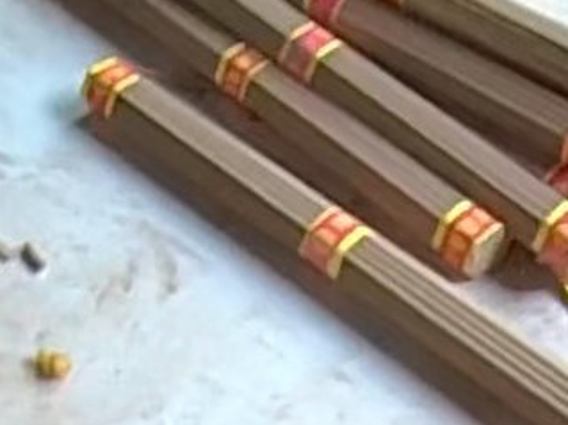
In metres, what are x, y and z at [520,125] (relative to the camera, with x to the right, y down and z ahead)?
(0.102, -0.037, 0.565)

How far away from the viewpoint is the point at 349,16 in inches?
24.16

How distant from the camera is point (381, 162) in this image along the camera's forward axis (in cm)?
57.6

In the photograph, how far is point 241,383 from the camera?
512mm

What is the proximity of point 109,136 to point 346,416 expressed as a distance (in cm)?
18.8

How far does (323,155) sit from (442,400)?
5.37 inches

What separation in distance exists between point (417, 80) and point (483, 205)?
7.1 centimetres

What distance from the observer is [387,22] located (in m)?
0.61

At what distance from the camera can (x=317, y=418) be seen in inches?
19.65

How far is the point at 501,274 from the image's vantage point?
0.55m

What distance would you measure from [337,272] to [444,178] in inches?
2.59

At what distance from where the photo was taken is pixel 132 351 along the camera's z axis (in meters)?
0.53

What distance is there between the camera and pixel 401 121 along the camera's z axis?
0.58 metres

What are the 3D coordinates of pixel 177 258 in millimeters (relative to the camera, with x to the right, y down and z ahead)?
(-44, 19, 559)

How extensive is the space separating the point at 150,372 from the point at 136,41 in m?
0.21

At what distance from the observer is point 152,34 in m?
0.66

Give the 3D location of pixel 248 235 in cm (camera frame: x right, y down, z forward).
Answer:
(-1.5, 1.0, 56.3)

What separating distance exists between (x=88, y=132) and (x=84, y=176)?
0.03m
